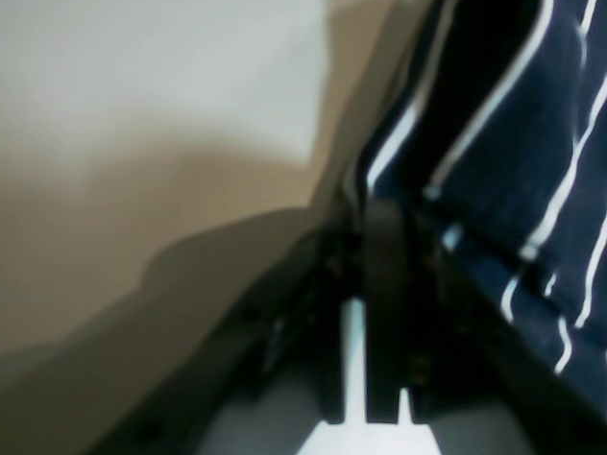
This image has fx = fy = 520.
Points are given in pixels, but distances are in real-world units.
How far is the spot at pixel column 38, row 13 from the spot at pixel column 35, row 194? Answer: approximately 32 millimetres
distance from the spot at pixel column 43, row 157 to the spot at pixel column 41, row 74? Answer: approximately 15 millimetres
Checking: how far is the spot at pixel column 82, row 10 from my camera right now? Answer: approximately 104 millimetres
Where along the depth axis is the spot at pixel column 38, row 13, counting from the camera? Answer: approximately 101 millimetres
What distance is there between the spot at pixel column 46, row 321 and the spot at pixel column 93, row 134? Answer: approximately 34 millimetres
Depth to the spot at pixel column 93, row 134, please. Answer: approximately 102 millimetres
